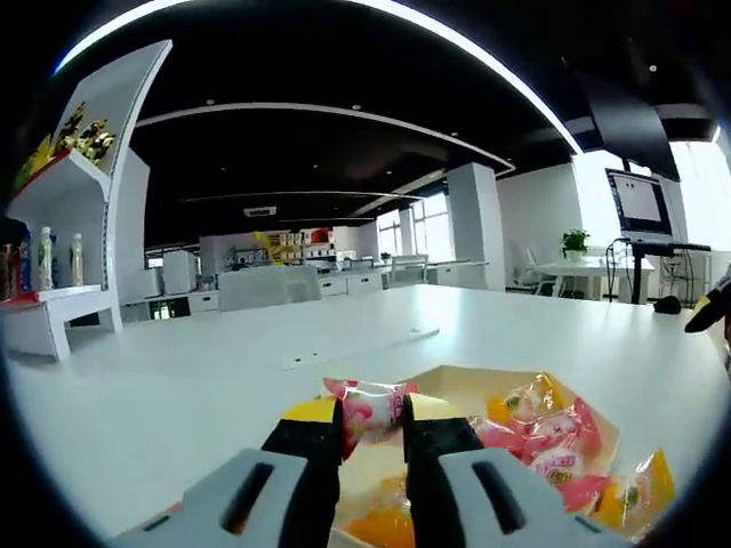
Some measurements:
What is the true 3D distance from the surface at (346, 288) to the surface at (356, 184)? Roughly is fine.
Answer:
3.4 metres
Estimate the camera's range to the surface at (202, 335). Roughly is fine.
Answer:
0.5 metres
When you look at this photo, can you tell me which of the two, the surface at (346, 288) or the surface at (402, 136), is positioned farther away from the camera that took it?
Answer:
the surface at (402, 136)
